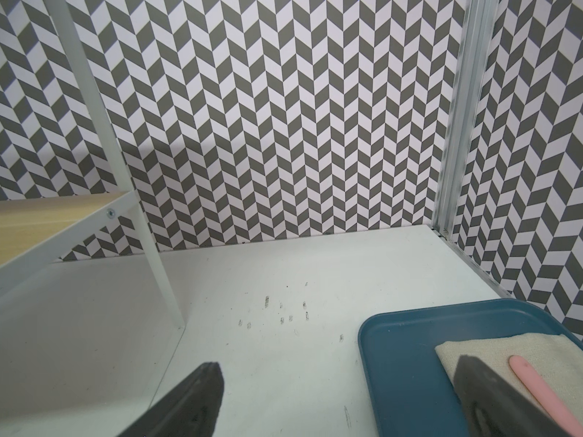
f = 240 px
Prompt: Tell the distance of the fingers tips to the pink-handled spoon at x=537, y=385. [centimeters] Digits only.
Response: 23.0

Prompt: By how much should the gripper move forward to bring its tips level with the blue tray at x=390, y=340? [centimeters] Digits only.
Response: 12.9

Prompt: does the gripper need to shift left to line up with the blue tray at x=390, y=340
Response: nope

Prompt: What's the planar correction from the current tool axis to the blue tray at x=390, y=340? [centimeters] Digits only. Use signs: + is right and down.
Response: (7.9, 13.9)

